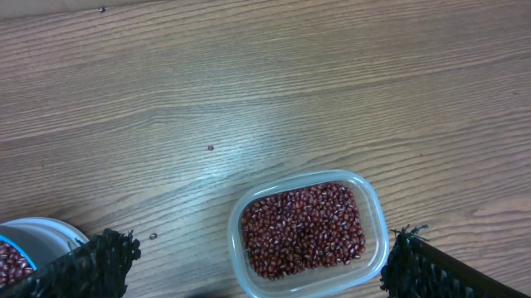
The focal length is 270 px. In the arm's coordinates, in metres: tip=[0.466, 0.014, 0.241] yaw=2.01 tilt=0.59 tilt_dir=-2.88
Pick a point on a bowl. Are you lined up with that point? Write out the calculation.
Bowl: at (321, 281)
Where the gripper would land: (243, 208)
Gap right in the picture ≈ 0.081 m
Gap up in the picture ≈ -0.074 m
Picture right, in the arm's axes = (cos(yaw), sin(yaw)) = (cos(2.01), sin(2.01)) = (-0.425, 0.905)
Picture up, in the arm's axes = (-sin(yaw), cos(yaw)) = (-0.905, -0.425)
Move = gap right · picture right + gap up · picture up = 0.081 · (-0.425, 0.905) + (-0.074) · (-0.905, -0.425) = (0.033, 0.105) m
New position = tip + move = (0.466, 0.014) + (0.033, 0.105) = (0.499, 0.119) m
Distance to move = √(0.033² + 0.105²) = 0.110 m
Lined up (within 0.02 m)? 0.110 ≥ 0.02, so no
